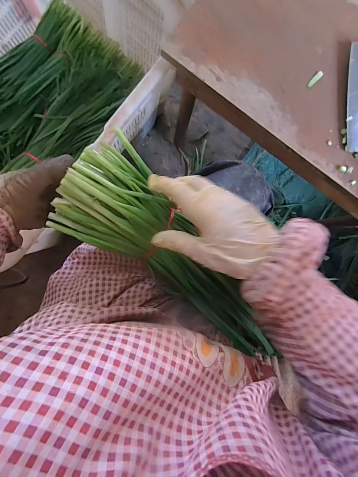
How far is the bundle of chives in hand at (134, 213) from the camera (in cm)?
31.8
